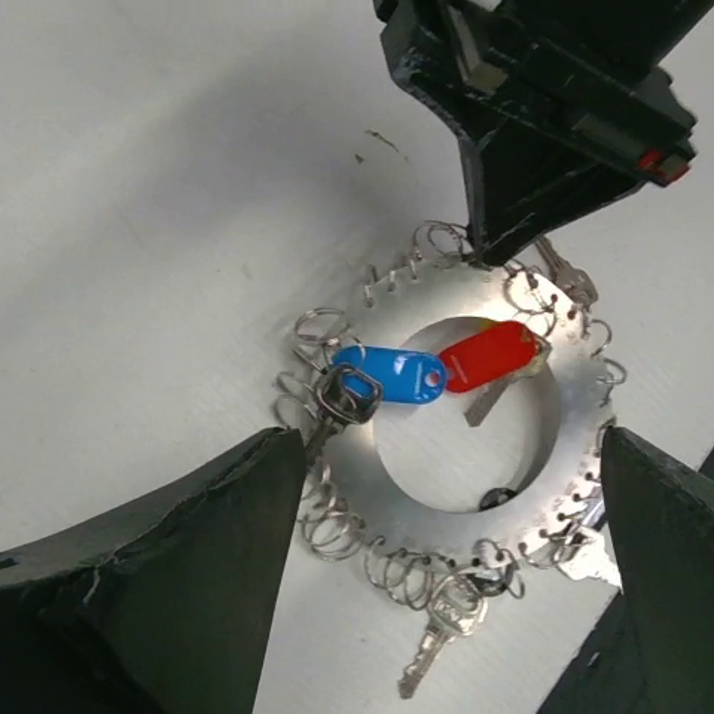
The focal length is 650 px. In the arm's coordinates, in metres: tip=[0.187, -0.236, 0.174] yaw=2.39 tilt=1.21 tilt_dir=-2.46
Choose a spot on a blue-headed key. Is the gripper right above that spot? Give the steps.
Blue-headed key: pixel (408, 372)
Going straight down, the gripper lands at: (333, 501)
Gap right in the picture: about 0.023 m
Gap up in the picture: about 0.053 m
Picture right, in the arm's axes = (cos(yaw), sin(yaw)) = (cos(2.39), sin(2.39)) = (-0.731, 0.683)
Picture up, in the arm's axes = (-sin(yaw), cos(yaw)) = (-0.683, -0.731)
Move = gap right * picture right + gap up * picture up = 0.023 * (-0.731, 0.683) + 0.053 * (-0.683, -0.731) = (-0.053, -0.023) m
Target = tip + move = (0.187, -0.236) + (-0.053, -0.023) = (0.134, -0.259) m
Distance to move = sqrt((-0.053)^2 + (-0.023)^2) = 0.058 m
Lined up (within 0.02 m)? 0.058 >= 0.02, so no
